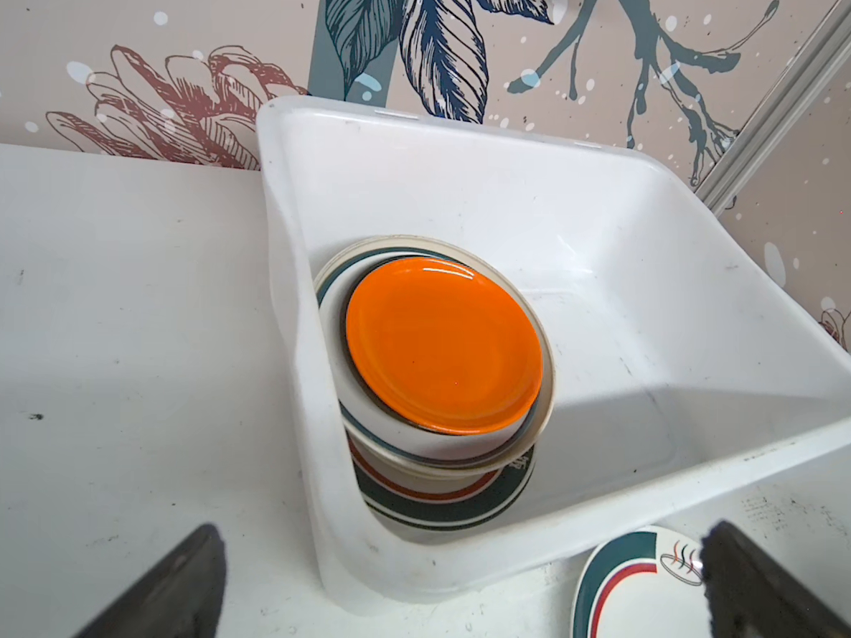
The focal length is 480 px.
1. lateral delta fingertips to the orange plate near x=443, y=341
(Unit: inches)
left 0.4
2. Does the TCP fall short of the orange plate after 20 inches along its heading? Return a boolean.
False
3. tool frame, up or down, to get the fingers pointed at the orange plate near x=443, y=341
down
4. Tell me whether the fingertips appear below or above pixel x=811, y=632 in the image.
Above
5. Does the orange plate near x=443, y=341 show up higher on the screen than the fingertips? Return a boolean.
True
